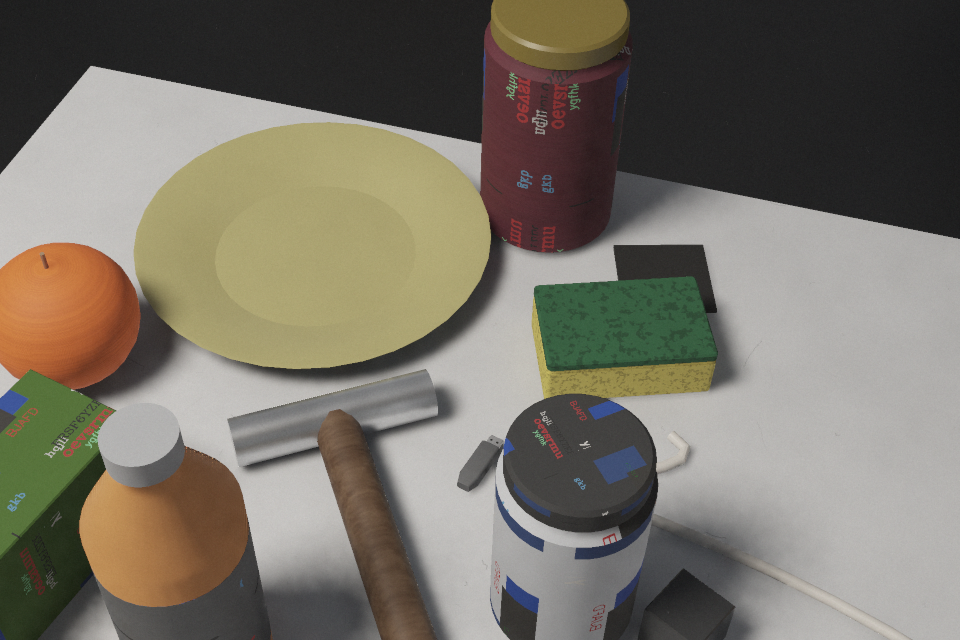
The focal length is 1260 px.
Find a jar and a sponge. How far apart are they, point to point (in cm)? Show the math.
Jar: pixel (553, 119), depth ≈ 70.2 cm
Sponge: pixel (623, 338), depth ≈ 69.4 cm
Offset in the image plane ≈ 12.8 cm
Depth offset = 70.2 - 69.4 = 0.8 cm
Distance = √(offset in the image plane² + depth offset²) = √(12.8² + 0.8²) = 12.8 cm
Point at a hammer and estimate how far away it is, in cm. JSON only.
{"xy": [354, 480], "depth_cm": 63.6}
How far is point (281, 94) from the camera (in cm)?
220.4
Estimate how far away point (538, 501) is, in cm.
51.1
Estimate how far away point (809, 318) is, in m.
0.753
